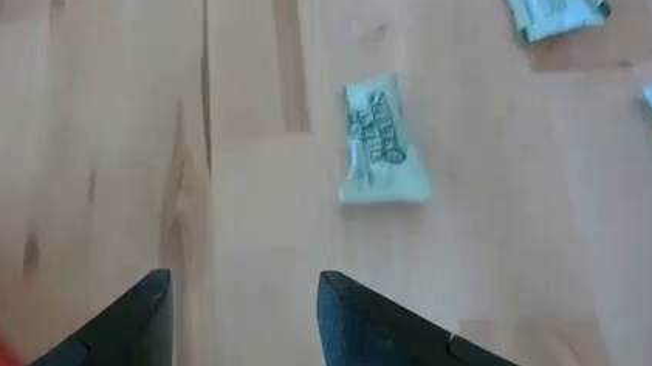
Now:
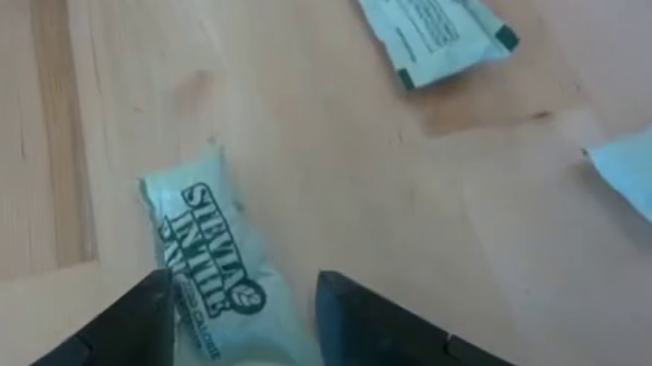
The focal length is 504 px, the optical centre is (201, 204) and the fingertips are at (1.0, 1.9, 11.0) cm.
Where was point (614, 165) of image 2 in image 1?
out of view
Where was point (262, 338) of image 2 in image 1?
[400, 176]
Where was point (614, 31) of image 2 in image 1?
out of view
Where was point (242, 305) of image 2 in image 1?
[391, 159]
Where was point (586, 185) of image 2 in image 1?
[641, 113]
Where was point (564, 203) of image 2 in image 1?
[626, 126]
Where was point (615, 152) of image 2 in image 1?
out of view
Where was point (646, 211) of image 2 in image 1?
out of view
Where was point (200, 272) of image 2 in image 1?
[371, 140]
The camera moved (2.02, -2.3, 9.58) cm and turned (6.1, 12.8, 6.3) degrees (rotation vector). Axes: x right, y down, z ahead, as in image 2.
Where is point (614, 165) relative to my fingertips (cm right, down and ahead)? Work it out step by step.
Match in image 1: out of view, so can't triangulate
Depth by eye ≈ 11.3 cm
Right of the camera = (x - centre x) * depth / focal length = (614 - 201) * 11.3 / 504 = 9.3 cm
Down from the camera = (y - centre y) * depth / focal length = (165 - 204) * 11.3 / 504 = -0.9 cm
Offset = (right, down, depth) - fingertips = (9.3, -0.9, 11.3) - (1.0, 1.9, 11.0) = (8.3, -2.8, 0.3) cm
Between the fingers? no
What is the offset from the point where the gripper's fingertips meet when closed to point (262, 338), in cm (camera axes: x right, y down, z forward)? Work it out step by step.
Match in image 1: (400, 176)
Lens distortion: small
With the camera's turn undone = (400, 176) rotated by (-6.1, -12.8, -6.3) degrees = (277, 215)
Parallax in y = 215 - 338 = -123 px
Pixels from centre = 215 - 204 = 11 px
Depth = (focal length * move down - pixels from centre * move ahead) / parallax = (504 * (-2.3) - 11 * 9.58) / (-123) = (-1159.2 - 105.38) / (-123) = -1264.58 / (-123) = 10.3 cm
Right of the camera = (x - centre x) * depth / focal length = (262 - 201) * 10.3 / 504 = 1.2 cm
Down from the camera = (y - centre y) * depth / focal length = (338 - 204) * 10.3 / 504 = 2.7 cm
Offset = (right, down, depth) - fingertips = (1.2, 2.7, 10.3) - (1.0, 1.9, 11.0) = (0.2, 0.8, -0.7) cm
Between the fingers? yes
